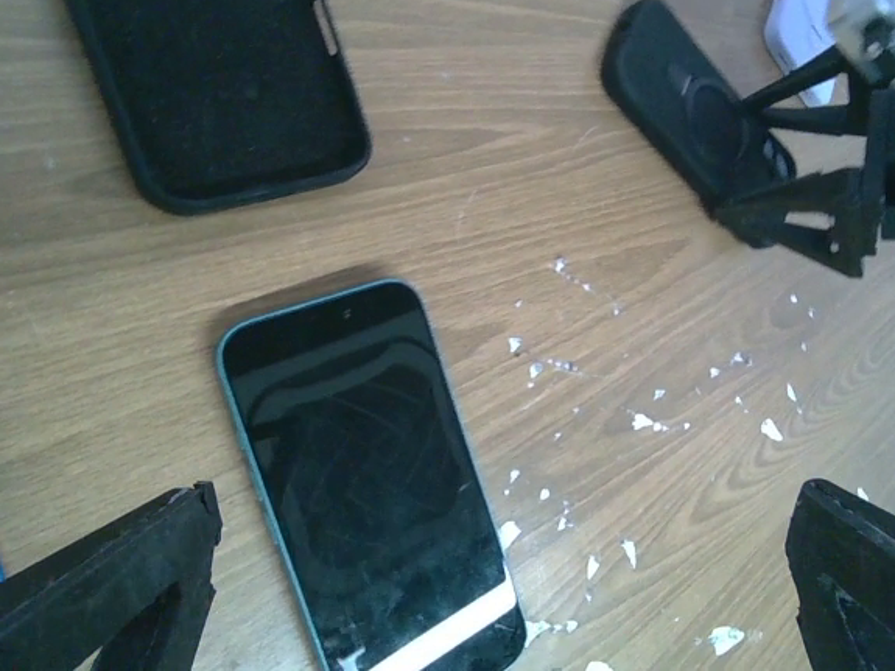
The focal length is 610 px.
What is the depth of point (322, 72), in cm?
21.1
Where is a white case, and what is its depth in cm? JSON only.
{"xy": [797, 33], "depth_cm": 42.5}
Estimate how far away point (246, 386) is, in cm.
18.1
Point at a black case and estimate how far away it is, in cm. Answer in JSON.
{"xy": [220, 67], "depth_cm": 19.1}
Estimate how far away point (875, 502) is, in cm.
42.7
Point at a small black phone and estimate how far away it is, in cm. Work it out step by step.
Pixel: (344, 407)
Opposite edges: (272, 528), (472, 464)
Size in the image = √((472 − 272)² + (528 − 464)²) = 210 px
Actual size ≈ 7.1 cm
Distance from the camera = focal length × actual size ÷ size in the image = 610 × 7.1 ÷ 210 = 20.6 cm
